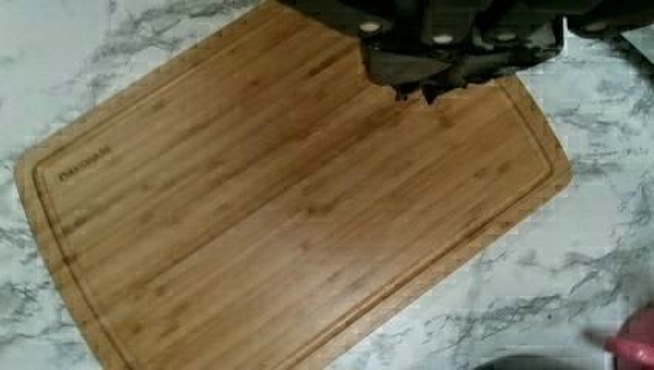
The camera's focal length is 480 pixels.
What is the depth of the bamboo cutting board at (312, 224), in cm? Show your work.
True size ≈ 29.0 cm
Opposite edges: (199, 46), (376, 325)
Size in the image = √((376 − 199)² + (325 − 46)²) = 330 px
Depth = focal length × true size / size in the image = 480 × 29.0 / 330 = 42.2 cm
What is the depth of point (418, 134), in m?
0.416
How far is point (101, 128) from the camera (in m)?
0.422
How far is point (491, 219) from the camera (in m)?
0.405
